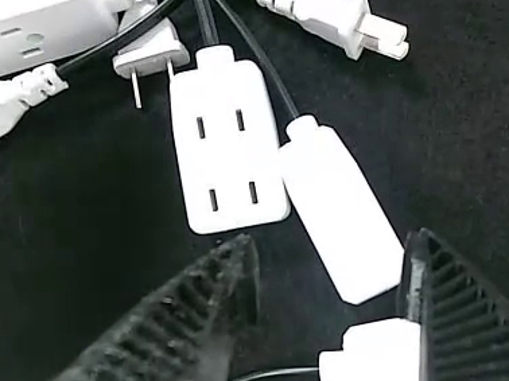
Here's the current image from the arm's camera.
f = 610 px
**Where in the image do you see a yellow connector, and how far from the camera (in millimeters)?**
Not found.

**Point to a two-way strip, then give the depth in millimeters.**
230,144, 176 millimetres

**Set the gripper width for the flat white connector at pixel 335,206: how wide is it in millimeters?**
21

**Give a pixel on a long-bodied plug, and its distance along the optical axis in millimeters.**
335,15, 186 millimetres

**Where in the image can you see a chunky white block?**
18,3

